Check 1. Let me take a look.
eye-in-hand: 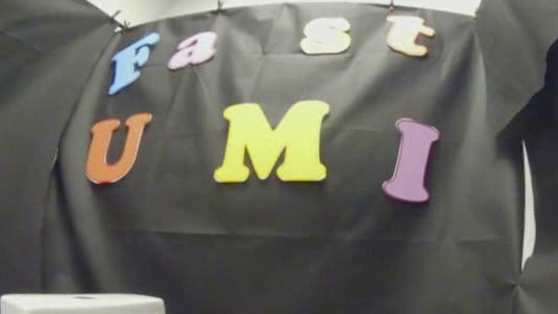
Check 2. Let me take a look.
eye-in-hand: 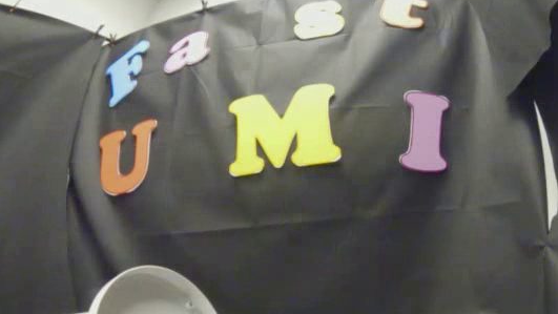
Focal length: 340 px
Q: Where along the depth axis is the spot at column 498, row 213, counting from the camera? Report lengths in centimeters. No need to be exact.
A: 84 cm.
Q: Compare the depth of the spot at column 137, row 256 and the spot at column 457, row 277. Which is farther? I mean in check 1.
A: The spot at column 137, row 256.
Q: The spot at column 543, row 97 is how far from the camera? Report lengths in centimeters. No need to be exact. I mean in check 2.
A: 73 cm.
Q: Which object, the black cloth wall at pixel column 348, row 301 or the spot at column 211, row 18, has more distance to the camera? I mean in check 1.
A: The spot at column 211, row 18.
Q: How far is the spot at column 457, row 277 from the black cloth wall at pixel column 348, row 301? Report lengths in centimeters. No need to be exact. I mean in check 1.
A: 37 cm.
